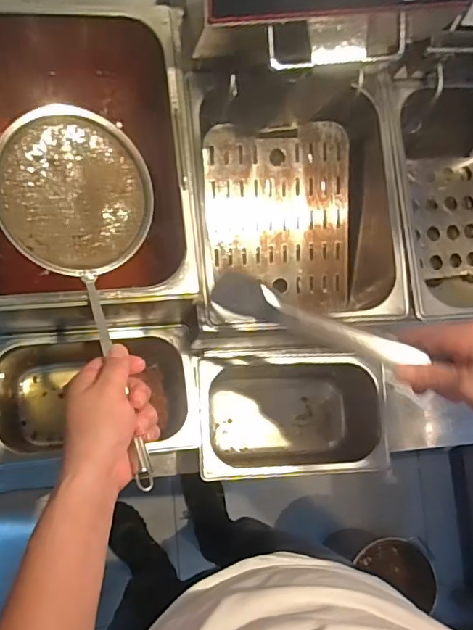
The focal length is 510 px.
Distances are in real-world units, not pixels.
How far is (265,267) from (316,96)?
22.2cm

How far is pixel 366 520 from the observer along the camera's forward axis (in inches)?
61.19

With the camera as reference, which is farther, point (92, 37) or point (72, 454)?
point (92, 37)

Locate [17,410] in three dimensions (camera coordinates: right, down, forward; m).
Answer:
(-0.305, 0.135, 0.677)

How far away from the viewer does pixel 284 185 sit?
2.529 feet

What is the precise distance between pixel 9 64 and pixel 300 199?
39.9 cm

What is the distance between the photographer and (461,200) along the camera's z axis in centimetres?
90.1

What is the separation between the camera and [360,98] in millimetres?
761

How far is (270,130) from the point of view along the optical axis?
754 millimetres

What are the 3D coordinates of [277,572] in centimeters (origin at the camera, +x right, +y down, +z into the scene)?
(3.8, 24.2, 44.8)

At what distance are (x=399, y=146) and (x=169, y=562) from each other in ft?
3.832

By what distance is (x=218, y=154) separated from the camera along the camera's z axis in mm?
745

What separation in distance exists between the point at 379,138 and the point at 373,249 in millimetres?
143

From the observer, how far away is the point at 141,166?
0.576 metres

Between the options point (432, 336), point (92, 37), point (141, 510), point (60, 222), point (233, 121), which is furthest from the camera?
point (141, 510)

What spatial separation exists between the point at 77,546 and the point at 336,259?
565 mm

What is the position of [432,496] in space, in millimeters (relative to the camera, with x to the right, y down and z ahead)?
(619, 587, 1601)

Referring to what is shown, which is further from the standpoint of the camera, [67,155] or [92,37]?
[92,37]

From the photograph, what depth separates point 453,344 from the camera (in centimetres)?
44.5

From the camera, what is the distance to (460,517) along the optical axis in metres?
1.598

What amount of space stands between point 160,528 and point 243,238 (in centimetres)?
100.1

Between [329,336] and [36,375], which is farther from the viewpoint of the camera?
[36,375]

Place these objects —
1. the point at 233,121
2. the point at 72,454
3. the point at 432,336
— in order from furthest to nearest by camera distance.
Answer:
the point at 233,121, the point at 432,336, the point at 72,454
